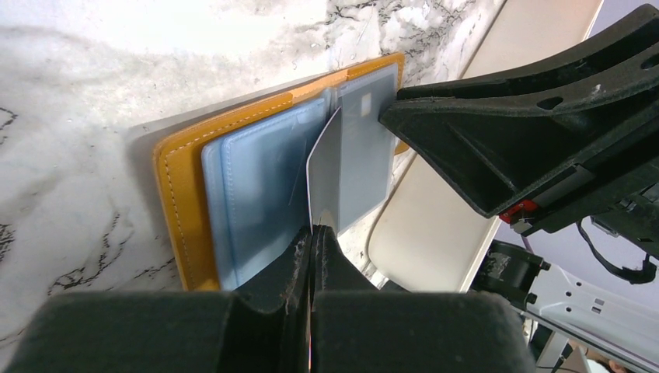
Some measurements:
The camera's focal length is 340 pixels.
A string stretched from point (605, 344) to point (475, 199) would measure 35.5 cm.
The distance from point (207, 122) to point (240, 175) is 2.1 cm.
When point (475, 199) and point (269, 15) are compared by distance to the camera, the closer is point (269, 15).
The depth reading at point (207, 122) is 10.4 cm.
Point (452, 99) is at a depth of 16.8 cm.
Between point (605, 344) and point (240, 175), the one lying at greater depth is point (605, 344).
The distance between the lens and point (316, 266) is 9.7 cm.
